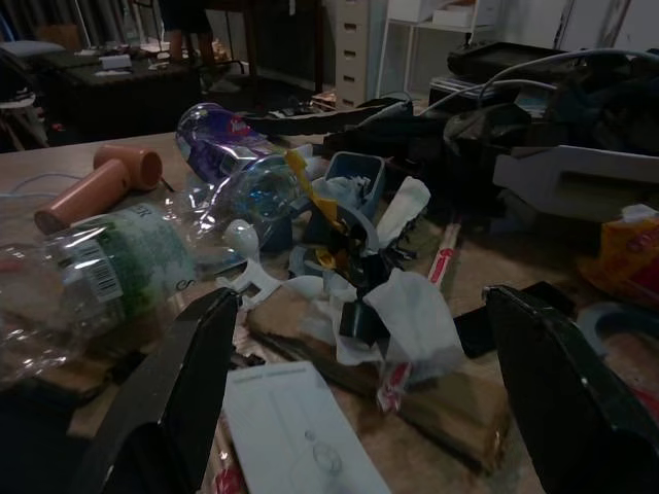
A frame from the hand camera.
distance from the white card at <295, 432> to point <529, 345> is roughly 135 mm
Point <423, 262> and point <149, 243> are 189 mm apart.
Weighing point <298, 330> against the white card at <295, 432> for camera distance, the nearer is the white card at <295, 432>.
